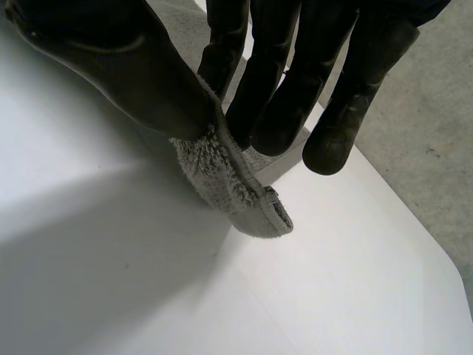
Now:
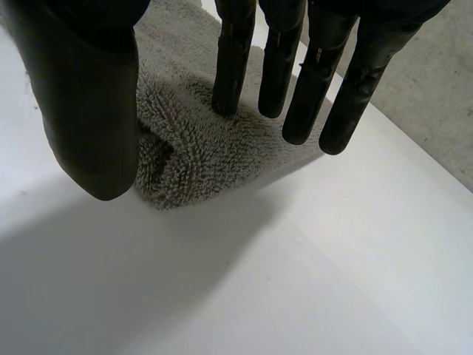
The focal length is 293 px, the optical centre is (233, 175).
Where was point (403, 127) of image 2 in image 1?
[368, 156]
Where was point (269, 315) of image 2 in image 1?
[156, 320]
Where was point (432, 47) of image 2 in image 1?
[400, 84]
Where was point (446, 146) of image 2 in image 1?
[405, 178]
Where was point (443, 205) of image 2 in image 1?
[385, 235]
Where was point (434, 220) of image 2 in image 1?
[370, 248]
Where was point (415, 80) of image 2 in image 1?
[383, 112]
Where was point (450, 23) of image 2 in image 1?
[417, 65]
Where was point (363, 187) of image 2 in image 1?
[301, 209]
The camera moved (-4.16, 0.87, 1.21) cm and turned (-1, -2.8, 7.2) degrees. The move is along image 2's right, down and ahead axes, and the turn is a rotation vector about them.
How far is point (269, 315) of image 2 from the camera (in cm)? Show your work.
Same point in image 1: (156, 320)
Lens distortion: small
Corrected for the turn = (156, 320) rotated by (1, 2.8, -7.2) degrees = (190, 320)
Disparity in x = 190 - 269 = -79 px
Pixels from centre = 190 - 233 = -43 px
Depth = (focal length × move right - pixels from centre × move ahead) / disparity = (293 × (-4.16) - (-43) × 1.21) / (-79) = (-1218.88 - (-52.03)) / (-79) = -1166.85 / (-79) = 14.8 cm
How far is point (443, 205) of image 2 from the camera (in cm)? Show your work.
Same point in image 1: (385, 235)
Lens distortion: small
Corrected for the turn = (385, 235) rotated by (1, 2.8, -7.2) degrees = (409, 210)
Disparity in x = 409 - 443 = -34 px
Pixels from centre = 409 - 233 = 176 px
Depth = (focal length × move right - pixels from centre × move ahead) / disparity = (293 × (-4.16) - 176 × 1.21) / (-34) = (-1218.88 - 212.96) / (-34) = -1431.84 / (-34) = 42.1 cm
